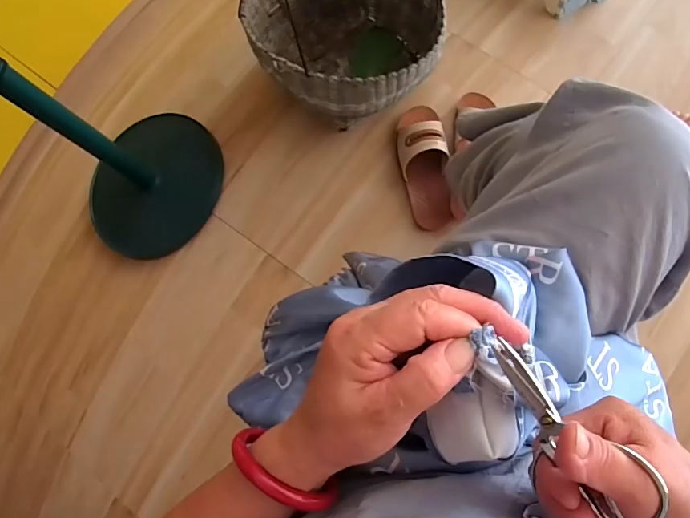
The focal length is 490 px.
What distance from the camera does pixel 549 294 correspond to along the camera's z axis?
28.2 cm

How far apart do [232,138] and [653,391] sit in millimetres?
861

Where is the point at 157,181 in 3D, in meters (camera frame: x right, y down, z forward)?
(-0.374, -0.165, 0.925)

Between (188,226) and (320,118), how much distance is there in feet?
1.068

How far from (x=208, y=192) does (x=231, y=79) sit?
0.270m

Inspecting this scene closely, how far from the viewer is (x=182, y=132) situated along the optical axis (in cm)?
95.4

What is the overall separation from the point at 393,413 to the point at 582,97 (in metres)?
0.303

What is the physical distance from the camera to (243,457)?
0.866ft

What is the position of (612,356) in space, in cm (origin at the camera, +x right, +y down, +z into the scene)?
(19.0, 6.4, 30.7)

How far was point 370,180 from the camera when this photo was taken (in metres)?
0.923

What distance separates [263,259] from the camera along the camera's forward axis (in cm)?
91.8

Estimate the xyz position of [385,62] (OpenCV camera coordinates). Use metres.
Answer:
(0.074, -0.410, 0.954)

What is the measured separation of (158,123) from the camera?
0.964m

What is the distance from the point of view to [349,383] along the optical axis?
8.74 inches

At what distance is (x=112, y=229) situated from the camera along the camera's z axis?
3.047 ft

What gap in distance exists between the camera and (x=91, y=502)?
85.5 cm
